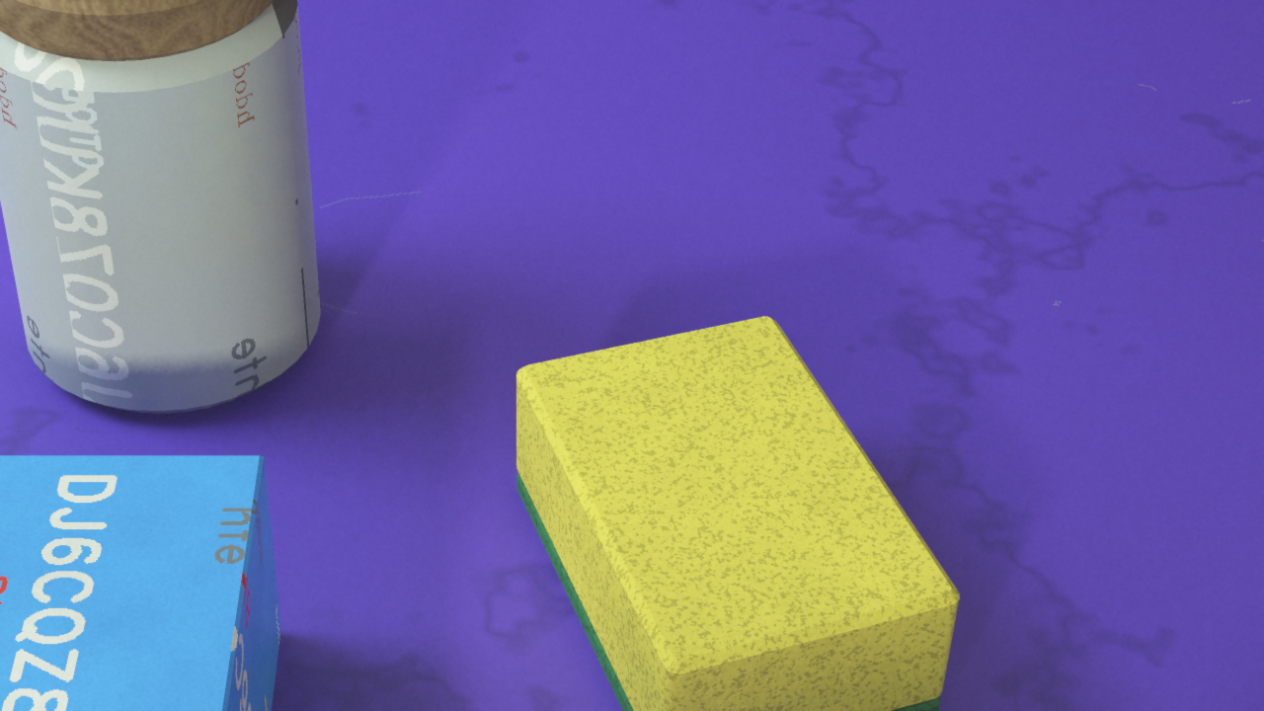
is the surface at (1131, 112) nearer to camera compared to the surface at (297, 122)
Return a boolean.
=> False
is the sponge @ (728, 530) nearer to camera compared to the surface at (508, 350)
Return a boolean.
=> True
How far into the scene is the surface at (259, 84), counting from the camera?
=> 50 centimeters.
Less than 29 centimeters from the camera: is that where the surface at (199, 164) is? Return a boolean.
=> False
